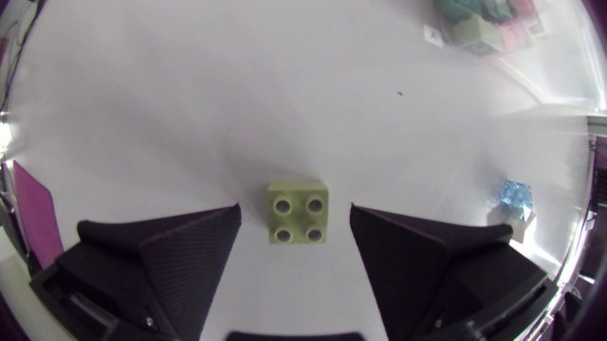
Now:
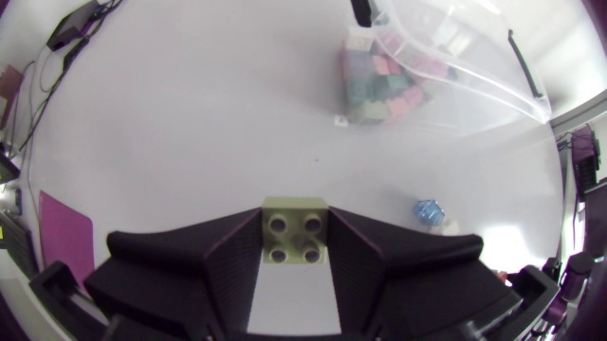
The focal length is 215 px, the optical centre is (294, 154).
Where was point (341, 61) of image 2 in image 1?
out of view
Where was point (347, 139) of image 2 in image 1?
[442, 68]
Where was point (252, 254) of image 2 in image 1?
on the gripper
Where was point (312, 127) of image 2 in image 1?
[389, 34]
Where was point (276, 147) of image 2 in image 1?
[323, 59]
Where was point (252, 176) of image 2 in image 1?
[273, 114]
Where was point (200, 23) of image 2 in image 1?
out of view
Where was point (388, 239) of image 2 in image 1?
on the gripper
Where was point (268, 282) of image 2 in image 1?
[292, 298]
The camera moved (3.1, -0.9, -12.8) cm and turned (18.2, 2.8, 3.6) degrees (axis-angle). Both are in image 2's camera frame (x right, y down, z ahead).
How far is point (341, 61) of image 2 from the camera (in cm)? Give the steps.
In image 1: out of view, so can't triangulate
Estimated depth ≈ 29.2 cm
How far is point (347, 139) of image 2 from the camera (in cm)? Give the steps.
In image 1: (442, 68)
Lens distortion: too large to triangulate
Estimated depth ≈ 26.9 cm
